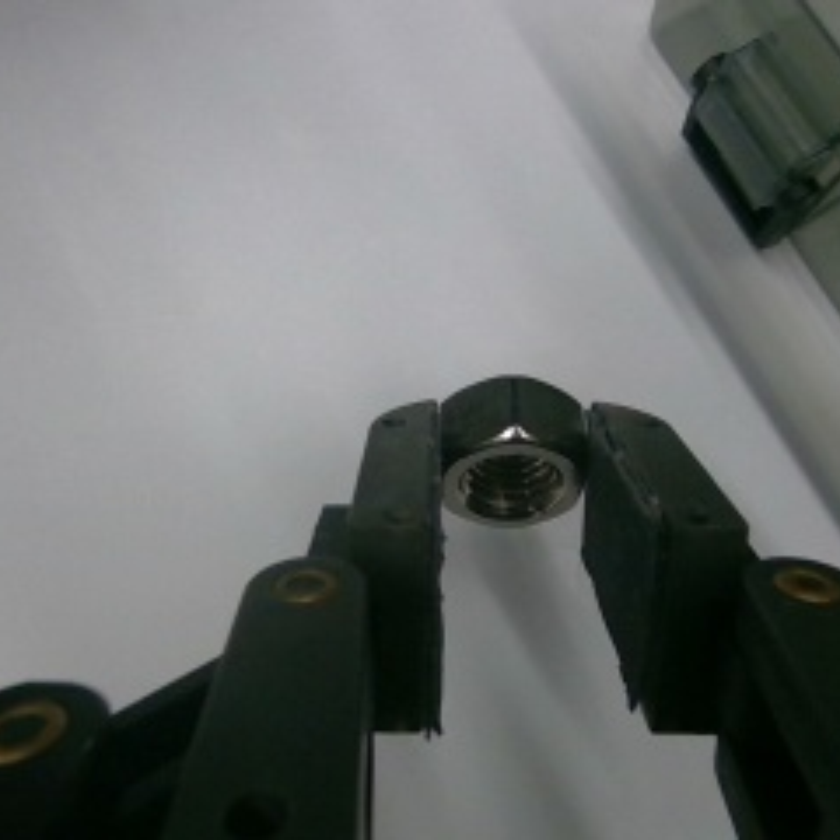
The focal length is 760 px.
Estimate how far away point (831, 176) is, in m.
0.114
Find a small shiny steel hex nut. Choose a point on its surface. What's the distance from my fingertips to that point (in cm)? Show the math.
Where the fingertips would meet: pixel (510, 463), depth ≈ 11.2 cm
Small shiny steel hex nut: pixel (509, 418), depth ≈ 9.5 cm
Ahead = object depth - fingertip depth = 9.5 - 11.2 = -1.7 cm
Right of the fingertips ≈ -0.1 cm
Down from the fingertips ≈ -0.7 cm
Straight-line distance = sqrt(ahead^2 + right^2 + down^2) = sqrt((-1.7)^2 + (-0.1)^2 + (-0.7)^2) = 1.8 cm
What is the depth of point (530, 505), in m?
0.099
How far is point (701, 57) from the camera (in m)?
0.146
